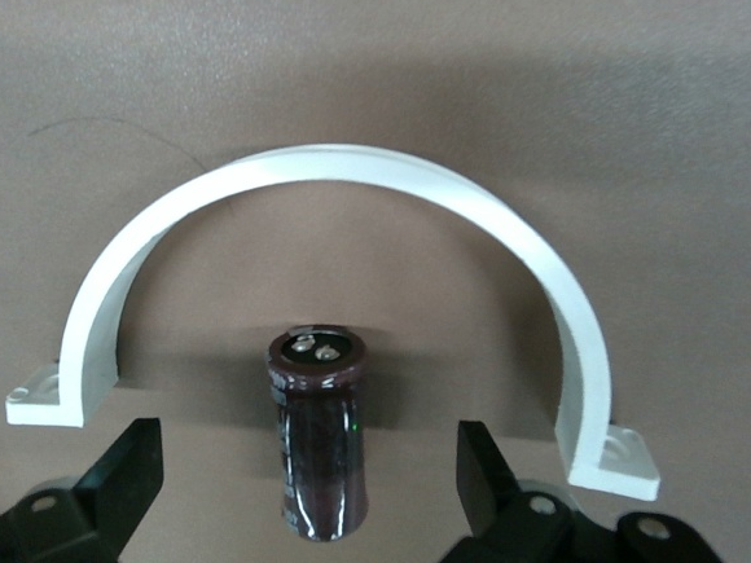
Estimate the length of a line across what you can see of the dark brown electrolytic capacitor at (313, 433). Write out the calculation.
True size ≈ 2.4 cm
Edges: (280, 434), (362, 432)
Apparent size = √((362 − 280)² + (434 − 432)²) = 82 px
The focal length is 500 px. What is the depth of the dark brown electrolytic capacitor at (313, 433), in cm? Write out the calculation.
Depth = focal length × true size / apparent size = 500 × 2.4 / 82 = 14.6 cm
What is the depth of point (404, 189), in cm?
12.2
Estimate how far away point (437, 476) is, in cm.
18.0
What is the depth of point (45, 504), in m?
0.10
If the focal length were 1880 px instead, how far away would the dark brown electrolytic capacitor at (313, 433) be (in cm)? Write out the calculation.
Depth = focal length × true size / apparent size = 1880 × 2.4 / 82 = 55.0 cm
